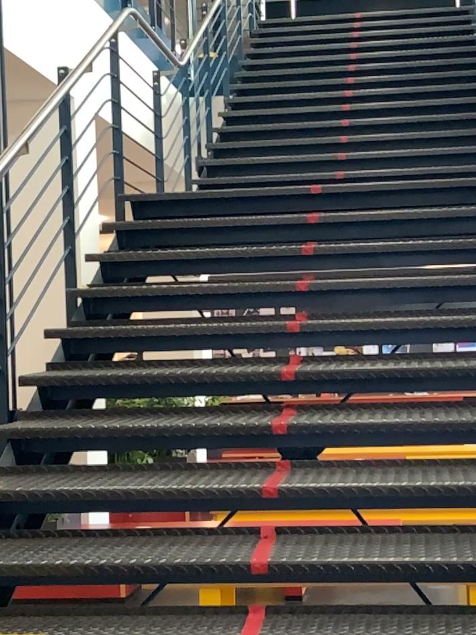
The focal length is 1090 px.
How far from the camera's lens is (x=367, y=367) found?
4096mm

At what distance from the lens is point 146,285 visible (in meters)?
4.74

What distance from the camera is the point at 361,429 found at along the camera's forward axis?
3.70m

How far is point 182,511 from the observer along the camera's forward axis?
11.4 feet

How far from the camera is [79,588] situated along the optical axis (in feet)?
10.7

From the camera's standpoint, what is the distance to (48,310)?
4.47 m

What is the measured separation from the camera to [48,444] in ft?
12.6

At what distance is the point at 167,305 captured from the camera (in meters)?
4.59
